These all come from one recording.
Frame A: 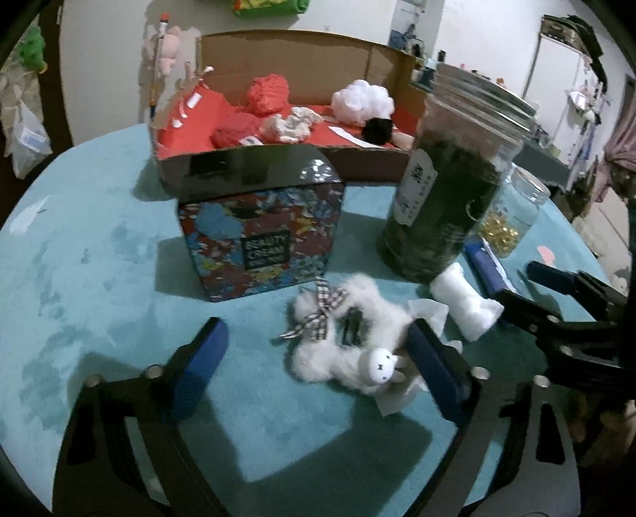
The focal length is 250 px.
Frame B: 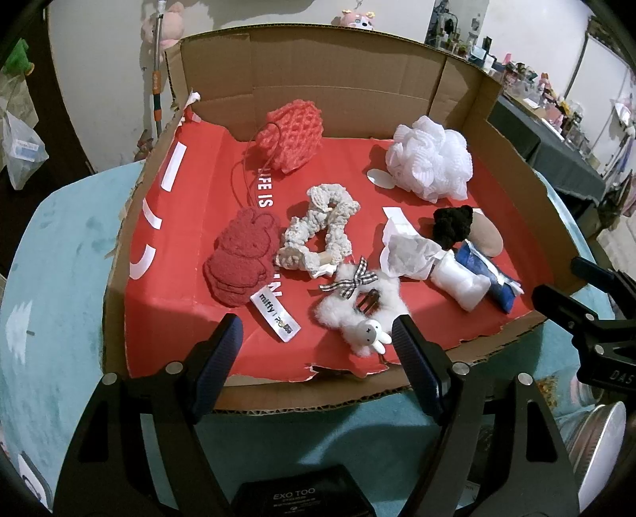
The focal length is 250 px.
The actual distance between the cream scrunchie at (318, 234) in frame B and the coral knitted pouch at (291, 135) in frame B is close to 0.094 m.
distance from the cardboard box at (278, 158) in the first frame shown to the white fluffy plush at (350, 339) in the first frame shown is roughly 0.087 m
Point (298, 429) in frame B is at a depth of 0.120 m.
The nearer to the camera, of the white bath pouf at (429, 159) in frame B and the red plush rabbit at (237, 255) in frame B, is the red plush rabbit.
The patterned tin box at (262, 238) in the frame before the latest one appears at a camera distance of 0.102 m.
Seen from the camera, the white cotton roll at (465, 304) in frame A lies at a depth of 0.121 m.
